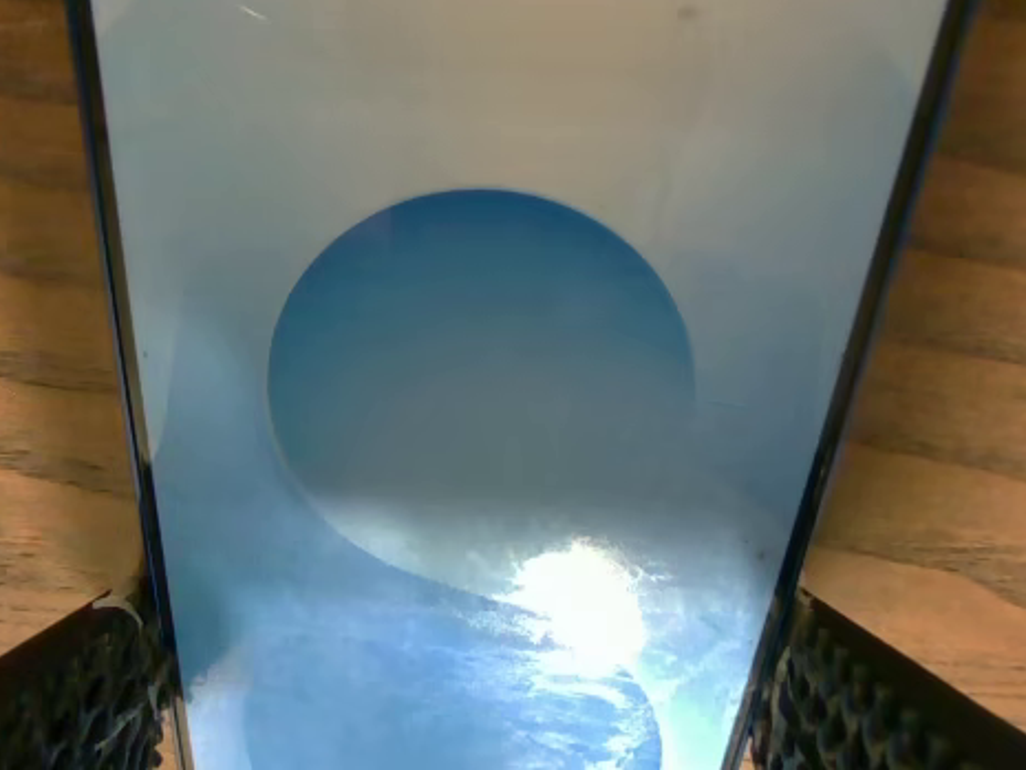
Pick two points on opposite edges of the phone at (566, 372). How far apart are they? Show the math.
Actual span: about 8.3 cm
Edge pixels: (122, 372), (857, 372)
Apparent span = 857 - 122 = 735 px
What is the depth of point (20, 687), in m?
0.07
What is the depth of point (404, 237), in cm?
7.2
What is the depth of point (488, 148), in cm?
6.9
